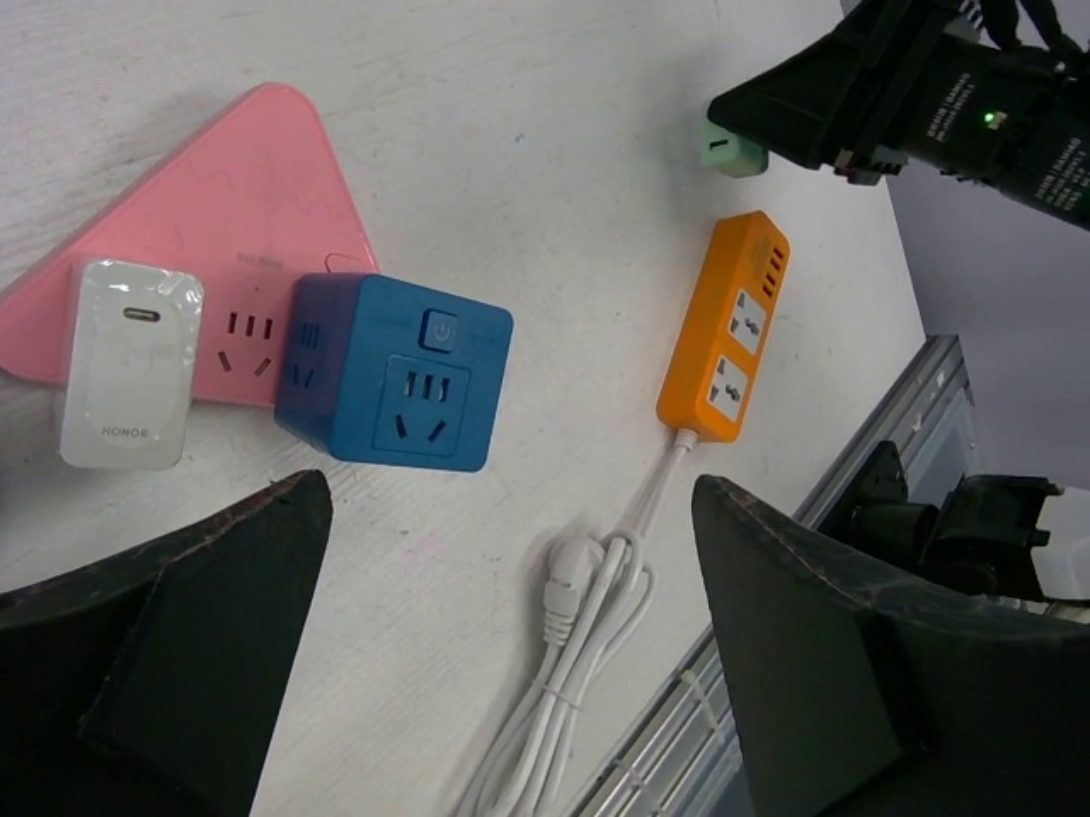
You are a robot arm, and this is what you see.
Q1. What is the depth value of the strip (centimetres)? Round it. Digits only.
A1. 43

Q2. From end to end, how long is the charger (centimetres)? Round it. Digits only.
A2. 5

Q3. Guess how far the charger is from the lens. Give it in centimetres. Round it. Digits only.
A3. 17

